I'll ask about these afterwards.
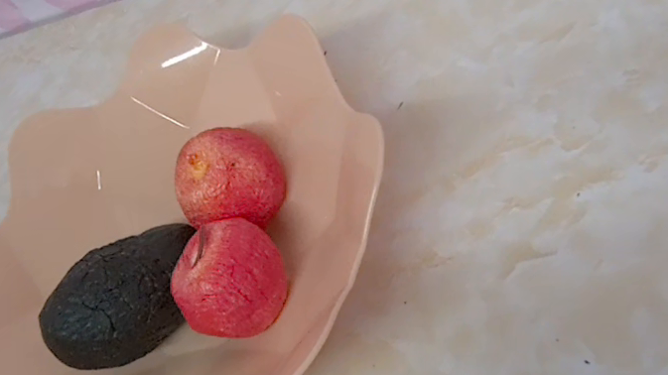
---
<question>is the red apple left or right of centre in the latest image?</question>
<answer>left</answer>
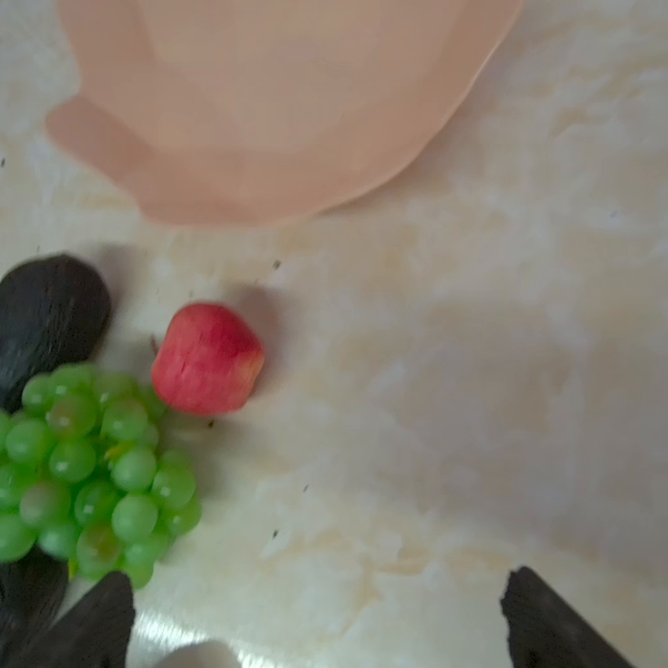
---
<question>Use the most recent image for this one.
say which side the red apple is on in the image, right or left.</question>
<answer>left</answer>
